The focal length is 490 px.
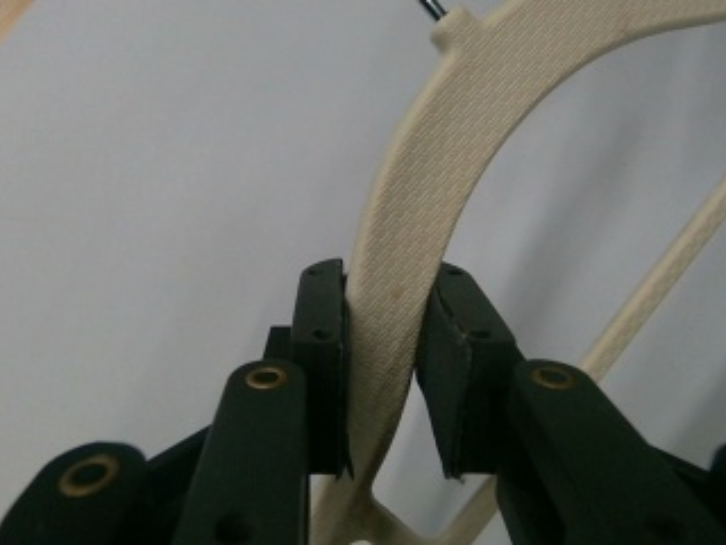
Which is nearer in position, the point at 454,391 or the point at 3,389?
the point at 454,391

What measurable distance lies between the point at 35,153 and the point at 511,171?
0.248 meters

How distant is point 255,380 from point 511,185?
0.459 feet

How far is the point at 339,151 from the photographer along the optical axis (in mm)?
209

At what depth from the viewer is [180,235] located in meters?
0.209

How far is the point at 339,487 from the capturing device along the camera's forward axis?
0.300 ft

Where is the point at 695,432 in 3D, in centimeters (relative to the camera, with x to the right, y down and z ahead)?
(8.9, 4.3, 13.8)

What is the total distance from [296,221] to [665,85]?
0.480 feet

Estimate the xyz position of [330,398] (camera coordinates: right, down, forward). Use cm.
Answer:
(-0.5, 2.0, 7.9)

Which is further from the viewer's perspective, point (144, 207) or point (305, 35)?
point (305, 35)

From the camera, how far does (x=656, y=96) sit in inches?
7.30

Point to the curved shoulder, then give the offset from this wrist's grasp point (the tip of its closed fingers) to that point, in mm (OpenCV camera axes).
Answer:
(407, 248), offset (5, -12, -25)

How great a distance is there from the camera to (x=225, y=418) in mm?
63

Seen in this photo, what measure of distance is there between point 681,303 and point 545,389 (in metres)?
0.109

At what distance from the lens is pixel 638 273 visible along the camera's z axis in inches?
6.26

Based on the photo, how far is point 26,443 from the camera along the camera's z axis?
183 millimetres

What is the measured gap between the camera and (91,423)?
18.0 cm

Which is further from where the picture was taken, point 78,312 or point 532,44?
point 78,312
